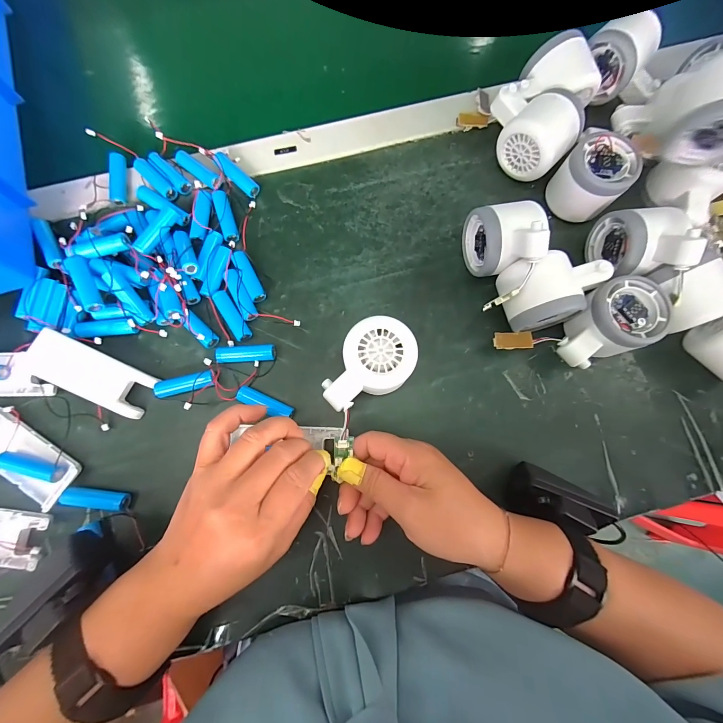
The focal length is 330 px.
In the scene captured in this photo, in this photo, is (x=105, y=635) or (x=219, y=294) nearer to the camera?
(x=105, y=635)

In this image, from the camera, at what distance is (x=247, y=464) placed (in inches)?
8.26

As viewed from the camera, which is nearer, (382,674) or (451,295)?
(382,674)

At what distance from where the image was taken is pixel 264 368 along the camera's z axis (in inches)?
11.92

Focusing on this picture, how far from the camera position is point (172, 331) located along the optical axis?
0.30 m

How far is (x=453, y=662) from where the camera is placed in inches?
8.07

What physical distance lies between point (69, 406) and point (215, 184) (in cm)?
24.3

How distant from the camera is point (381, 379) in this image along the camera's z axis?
0.25 metres

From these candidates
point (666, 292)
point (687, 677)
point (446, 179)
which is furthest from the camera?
point (446, 179)

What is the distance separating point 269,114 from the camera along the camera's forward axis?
1.765 feet

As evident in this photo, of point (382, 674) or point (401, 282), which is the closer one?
point (382, 674)

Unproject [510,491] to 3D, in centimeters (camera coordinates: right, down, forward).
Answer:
(12.6, 11.0, 27.5)

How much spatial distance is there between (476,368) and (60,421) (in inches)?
14.71

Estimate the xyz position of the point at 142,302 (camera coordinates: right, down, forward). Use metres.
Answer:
(-0.195, -0.053, 0.290)

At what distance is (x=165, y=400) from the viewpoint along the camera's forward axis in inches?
11.61

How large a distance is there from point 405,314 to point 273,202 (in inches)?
6.98

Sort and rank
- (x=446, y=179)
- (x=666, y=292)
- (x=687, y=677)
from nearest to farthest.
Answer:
(x=687, y=677) → (x=666, y=292) → (x=446, y=179)

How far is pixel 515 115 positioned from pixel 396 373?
27.1 centimetres

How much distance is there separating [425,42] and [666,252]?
493 millimetres

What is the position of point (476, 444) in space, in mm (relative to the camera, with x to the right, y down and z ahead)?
(102, 74, 289)

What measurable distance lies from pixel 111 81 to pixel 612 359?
26.54 inches

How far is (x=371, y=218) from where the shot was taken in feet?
1.08

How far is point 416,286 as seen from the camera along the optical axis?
1.041 feet
